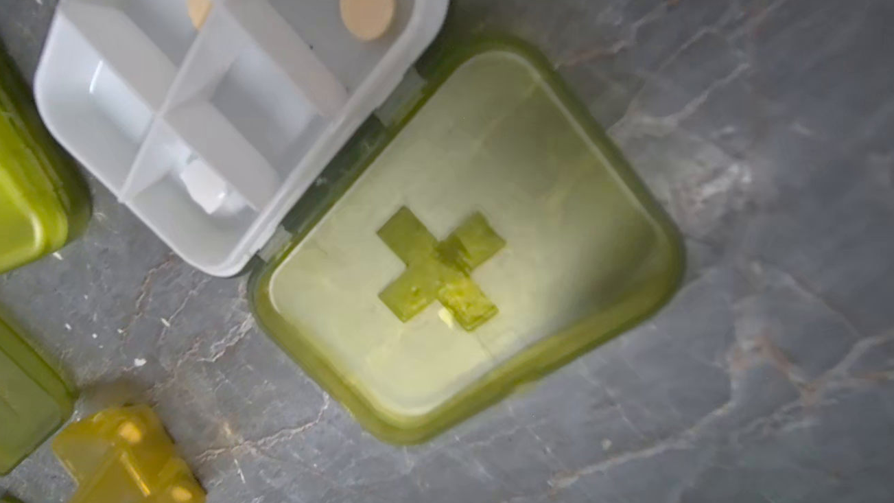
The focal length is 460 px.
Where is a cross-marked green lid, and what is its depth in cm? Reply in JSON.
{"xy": [493, 250], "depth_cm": 12.0}
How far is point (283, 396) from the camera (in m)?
0.17
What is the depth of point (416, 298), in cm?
13.2
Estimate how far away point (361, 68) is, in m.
0.10
